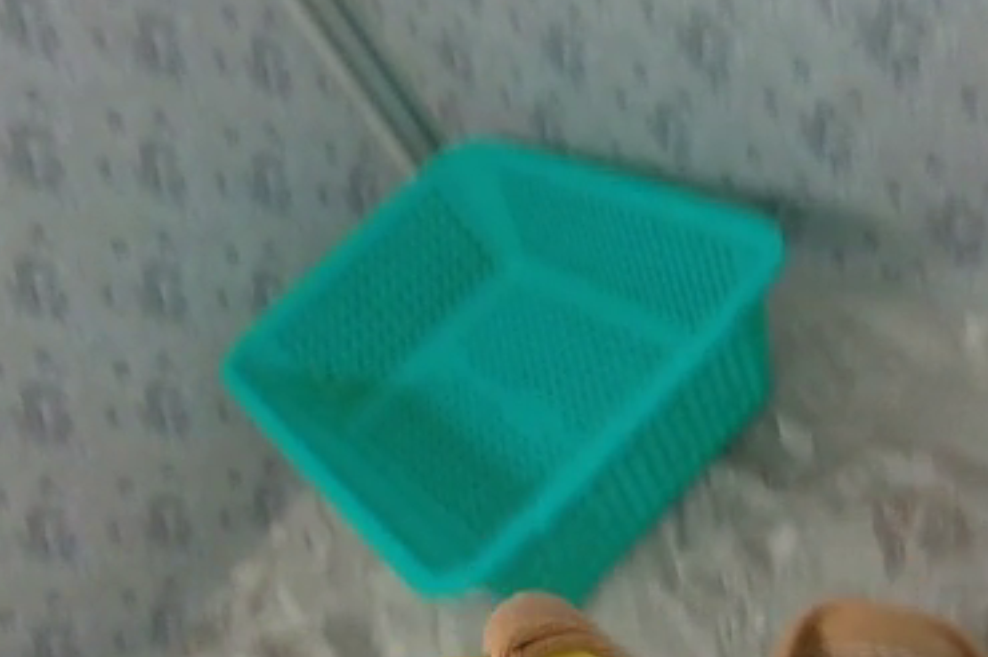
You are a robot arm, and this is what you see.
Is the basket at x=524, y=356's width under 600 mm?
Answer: Yes.
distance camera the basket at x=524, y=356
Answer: 74.3 cm.
